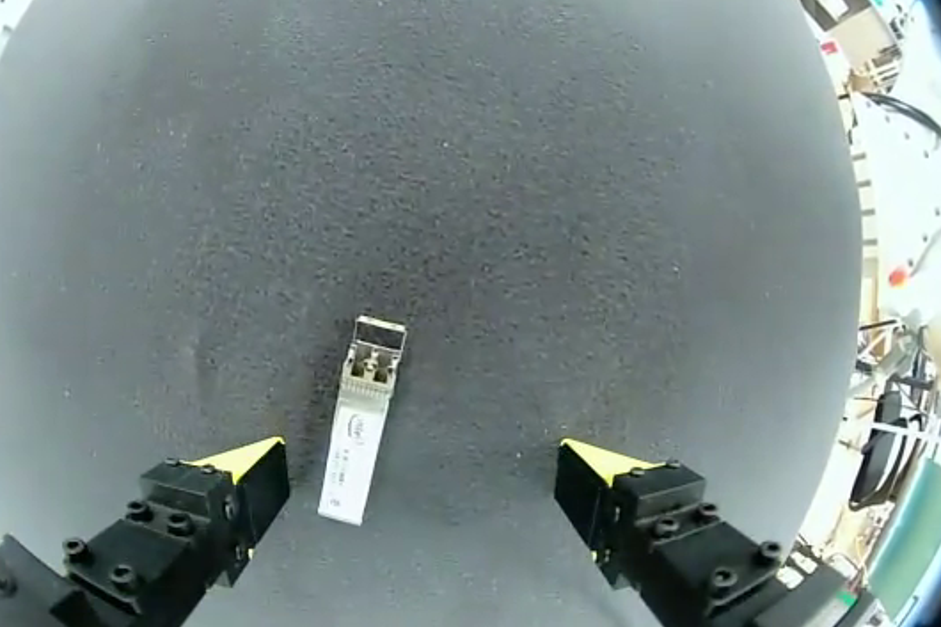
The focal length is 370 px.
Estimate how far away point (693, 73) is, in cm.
9.6
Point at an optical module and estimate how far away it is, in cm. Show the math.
Location: (361, 443)
Edges: (334, 414), (384, 426)
Apparent size = sqrt((384 - 334)^2 + (426 - 414)^2) = 51 px
True size: about 1.4 cm
Distance from the camera = focal length * true size / apparent size = 370 * 1.4 / 51 = 10.2 cm
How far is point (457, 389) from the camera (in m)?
0.101
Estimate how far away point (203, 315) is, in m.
0.100
